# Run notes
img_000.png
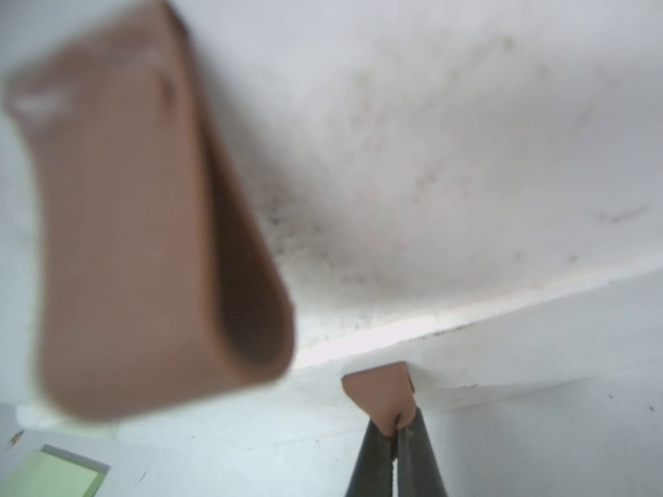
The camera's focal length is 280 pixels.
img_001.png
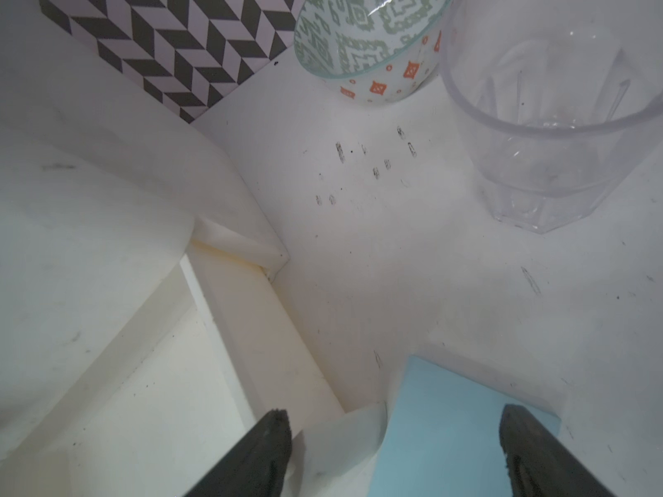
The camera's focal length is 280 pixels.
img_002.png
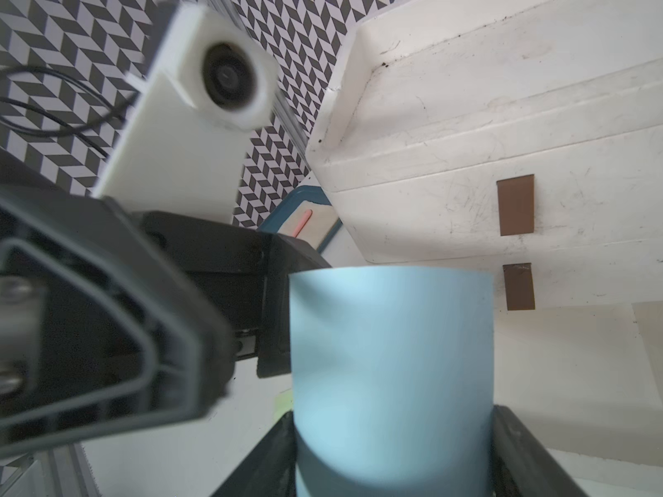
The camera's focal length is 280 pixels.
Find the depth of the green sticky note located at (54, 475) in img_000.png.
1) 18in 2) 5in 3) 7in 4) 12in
3) 7in
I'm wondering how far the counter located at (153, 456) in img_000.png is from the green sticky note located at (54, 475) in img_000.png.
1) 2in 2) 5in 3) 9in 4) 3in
4) 3in
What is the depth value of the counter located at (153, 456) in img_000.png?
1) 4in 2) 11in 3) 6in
3) 6in
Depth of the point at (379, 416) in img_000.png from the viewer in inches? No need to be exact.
3in
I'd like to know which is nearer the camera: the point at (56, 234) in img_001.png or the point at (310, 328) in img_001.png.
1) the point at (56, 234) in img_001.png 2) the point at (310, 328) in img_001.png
1) the point at (56, 234) in img_001.png
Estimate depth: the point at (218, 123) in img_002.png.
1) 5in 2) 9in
1) 5in
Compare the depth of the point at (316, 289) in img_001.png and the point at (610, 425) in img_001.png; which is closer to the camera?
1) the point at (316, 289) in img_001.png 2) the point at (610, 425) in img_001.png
2) the point at (610, 425) in img_001.png
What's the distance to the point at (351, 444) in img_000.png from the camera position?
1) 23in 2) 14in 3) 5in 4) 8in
3) 5in
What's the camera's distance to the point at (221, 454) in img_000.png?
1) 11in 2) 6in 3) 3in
2) 6in
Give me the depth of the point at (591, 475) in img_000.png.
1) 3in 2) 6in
1) 3in
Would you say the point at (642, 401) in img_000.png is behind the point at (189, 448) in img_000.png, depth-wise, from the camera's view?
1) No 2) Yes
1) No
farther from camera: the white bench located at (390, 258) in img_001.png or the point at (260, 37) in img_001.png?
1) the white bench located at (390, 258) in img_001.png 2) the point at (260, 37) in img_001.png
2) the point at (260, 37) in img_001.png
